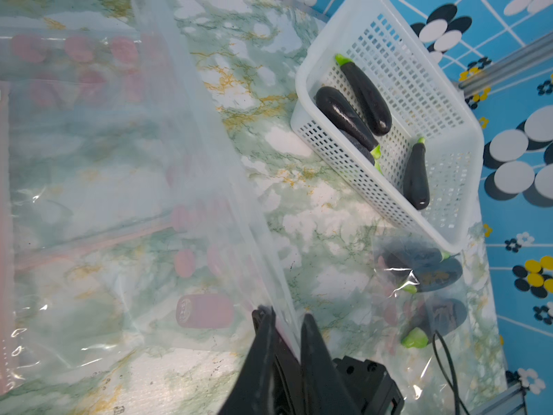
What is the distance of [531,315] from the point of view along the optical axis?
55.3 cm

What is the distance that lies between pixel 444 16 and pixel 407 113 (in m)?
0.216

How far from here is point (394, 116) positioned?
0.474 metres

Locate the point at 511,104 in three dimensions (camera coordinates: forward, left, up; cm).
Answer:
(58.4, -62.8, 25.8)

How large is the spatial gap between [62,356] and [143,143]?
215 millimetres

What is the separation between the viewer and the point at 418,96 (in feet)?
1.400

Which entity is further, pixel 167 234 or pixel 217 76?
pixel 217 76

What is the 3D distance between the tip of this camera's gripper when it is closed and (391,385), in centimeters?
13.2

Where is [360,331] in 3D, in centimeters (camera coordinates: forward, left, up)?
(38.5, -13.9, -18.8)

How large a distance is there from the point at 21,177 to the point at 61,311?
0.129m

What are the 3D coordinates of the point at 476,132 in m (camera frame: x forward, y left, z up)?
(0.423, -0.382, 0.135)

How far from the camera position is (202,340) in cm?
28.7

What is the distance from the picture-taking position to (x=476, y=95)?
65.5 cm

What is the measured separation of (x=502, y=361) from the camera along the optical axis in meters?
0.543

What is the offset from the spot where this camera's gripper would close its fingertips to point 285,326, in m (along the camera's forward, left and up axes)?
(0.035, -0.002, -0.016)

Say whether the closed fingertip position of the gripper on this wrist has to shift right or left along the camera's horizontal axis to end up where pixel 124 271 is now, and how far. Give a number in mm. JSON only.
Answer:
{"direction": "left", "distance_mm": 169}

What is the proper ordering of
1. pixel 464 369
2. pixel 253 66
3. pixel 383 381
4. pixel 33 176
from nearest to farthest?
pixel 383 381, pixel 33 176, pixel 253 66, pixel 464 369

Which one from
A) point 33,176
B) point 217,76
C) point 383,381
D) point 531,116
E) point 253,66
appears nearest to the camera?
point 383,381

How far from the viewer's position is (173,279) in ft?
0.923

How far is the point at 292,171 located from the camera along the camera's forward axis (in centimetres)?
36.5

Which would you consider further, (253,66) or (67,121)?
(253,66)

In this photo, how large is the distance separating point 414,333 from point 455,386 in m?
0.095

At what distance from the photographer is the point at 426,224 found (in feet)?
1.083

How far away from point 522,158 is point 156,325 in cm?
85.2

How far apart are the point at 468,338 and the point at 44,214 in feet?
2.437

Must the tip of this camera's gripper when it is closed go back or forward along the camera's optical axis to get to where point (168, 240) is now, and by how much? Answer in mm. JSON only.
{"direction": "forward", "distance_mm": 186}

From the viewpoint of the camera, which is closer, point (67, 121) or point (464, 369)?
point (67, 121)
